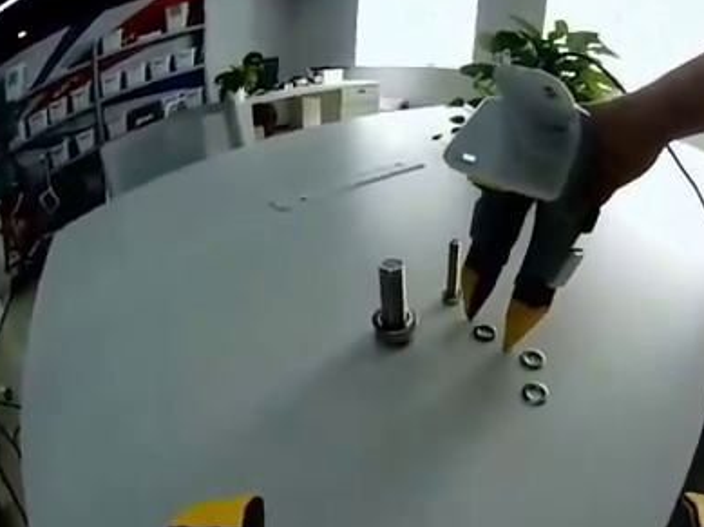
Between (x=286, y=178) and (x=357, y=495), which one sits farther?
(x=286, y=178)

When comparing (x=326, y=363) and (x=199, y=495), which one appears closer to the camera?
(x=199, y=495)

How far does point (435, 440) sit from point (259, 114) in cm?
349.0

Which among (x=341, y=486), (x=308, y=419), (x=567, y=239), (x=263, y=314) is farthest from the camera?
(x=263, y=314)

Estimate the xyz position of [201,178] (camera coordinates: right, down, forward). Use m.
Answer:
(-0.362, -0.208, 0.848)

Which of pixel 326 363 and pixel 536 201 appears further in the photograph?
pixel 326 363

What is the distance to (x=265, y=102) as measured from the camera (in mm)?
3153

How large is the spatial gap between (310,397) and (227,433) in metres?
0.07

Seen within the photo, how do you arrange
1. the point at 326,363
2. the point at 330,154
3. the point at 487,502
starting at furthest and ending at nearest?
1. the point at 330,154
2. the point at 326,363
3. the point at 487,502

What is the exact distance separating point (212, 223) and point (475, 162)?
479 mm

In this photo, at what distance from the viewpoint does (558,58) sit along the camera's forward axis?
30.79 inches

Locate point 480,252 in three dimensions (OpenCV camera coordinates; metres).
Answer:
(0.100, -0.010, 0.289)

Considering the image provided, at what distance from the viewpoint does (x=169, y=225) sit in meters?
0.62

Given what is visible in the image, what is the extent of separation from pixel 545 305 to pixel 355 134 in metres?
0.87

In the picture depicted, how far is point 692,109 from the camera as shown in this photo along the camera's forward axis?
0.560 ft

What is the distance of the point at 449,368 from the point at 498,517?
12.3 centimetres

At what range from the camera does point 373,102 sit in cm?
330.7

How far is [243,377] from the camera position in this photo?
0.29 meters

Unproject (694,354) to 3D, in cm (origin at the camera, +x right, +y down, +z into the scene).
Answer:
(30.9, 7.1, 24.0)

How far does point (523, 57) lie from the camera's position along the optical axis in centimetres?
82.7

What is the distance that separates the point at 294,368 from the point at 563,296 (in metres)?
0.26

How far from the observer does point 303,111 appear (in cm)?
329.2

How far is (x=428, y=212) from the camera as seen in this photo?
20.69 inches
